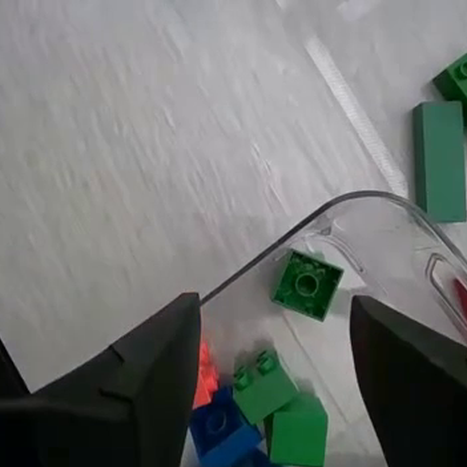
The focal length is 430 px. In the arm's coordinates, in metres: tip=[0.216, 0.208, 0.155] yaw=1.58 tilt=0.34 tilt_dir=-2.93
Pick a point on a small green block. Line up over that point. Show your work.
Small green block: pixel (264, 387)
Where the gripper would land: (274, 262)
Error right in the image ≈ -0.006 m
Error up in the image ≈ -0.069 m
Image right, in the arm's axes = (cos(yaw), sin(yaw)) = (cos(1.58), sin(1.58)) = (-0.009, 1.000)
Image up, in the arm's axes = (-sin(yaw), cos(yaw)) = (-1.000, -0.009)
Move = error right × image right + error up × image up = -0.006 × (-0.009, 1.000) + (-0.069) × (-1.000, -0.009) = (0.069, -0.005) m
Target = tip + move = (0.216, 0.208) + (0.069, -0.005) = (0.285, 0.203) m
Distance to move = √(0.069² + (-0.005)²) = 0.069 m
Lined up before moving (within 0.02 m)? 0.069 ≥ 0.02, so no
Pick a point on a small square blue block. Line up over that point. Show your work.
Small square blue block: pixel (226, 438)
Where the gripper would land: (274, 262)
Error right in the image ≈ -0.026 m
Error up in the image ≈ -0.094 m
Image right, in the arm's axes = (cos(yaw), sin(yaw)) = (cos(1.58), sin(1.58)) = (-0.009, 1.000)
Image up, in the arm's axes = (-sin(yaw), cos(yaw)) = (-1.000, -0.009)
Move = error right × image right + error up × image up = -0.026 × (-0.009, 1.000) + (-0.094) × (-1.000, -0.009) = (0.094, -0.025) m
Target = tip + move = (0.216, 0.208) + (0.094, -0.025) = (0.310, 0.183) m
Distance to move = √(0.094² + (-0.025)²) = 0.097 m
Lined up before moving (within 0.02 m)? 0.097 ≥ 0.02, so no
